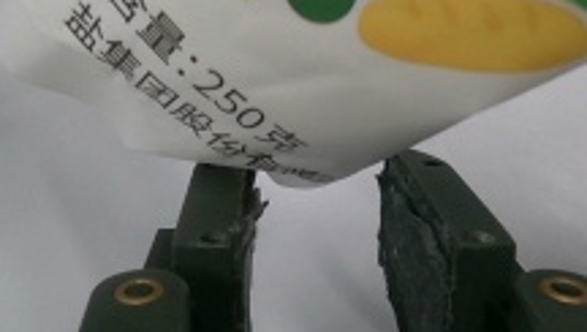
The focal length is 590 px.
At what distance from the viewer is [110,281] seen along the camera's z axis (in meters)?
0.072

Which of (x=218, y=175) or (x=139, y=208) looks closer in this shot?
(x=218, y=175)

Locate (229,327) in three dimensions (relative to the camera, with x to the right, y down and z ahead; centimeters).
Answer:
(-0.8, 2.1, 7.6)

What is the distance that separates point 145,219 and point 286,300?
0.167ft

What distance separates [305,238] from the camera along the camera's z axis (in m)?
0.148

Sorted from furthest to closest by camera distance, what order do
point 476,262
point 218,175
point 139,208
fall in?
point 139,208
point 218,175
point 476,262

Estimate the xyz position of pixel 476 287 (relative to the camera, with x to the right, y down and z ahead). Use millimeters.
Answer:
(22, 15, 73)

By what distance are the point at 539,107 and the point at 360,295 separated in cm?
6.7

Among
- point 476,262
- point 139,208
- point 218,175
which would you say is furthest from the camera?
point 139,208

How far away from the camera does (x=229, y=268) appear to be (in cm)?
7.4

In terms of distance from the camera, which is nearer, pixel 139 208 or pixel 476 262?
pixel 476 262

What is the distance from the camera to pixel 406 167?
9.4 cm

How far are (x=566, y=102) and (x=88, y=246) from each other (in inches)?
5.25

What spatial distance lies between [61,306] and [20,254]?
27 millimetres

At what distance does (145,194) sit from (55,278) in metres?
0.034

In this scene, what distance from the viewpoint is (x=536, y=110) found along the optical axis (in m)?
0.152

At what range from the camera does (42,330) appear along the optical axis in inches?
5.98

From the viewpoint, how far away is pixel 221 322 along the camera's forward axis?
7.6cm

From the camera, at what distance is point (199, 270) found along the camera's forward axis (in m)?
0.074

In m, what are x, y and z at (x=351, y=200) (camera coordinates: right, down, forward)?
(0.015, 0.009, 0.151)

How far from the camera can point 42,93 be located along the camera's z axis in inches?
8.52

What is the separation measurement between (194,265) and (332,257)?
0.072 meters
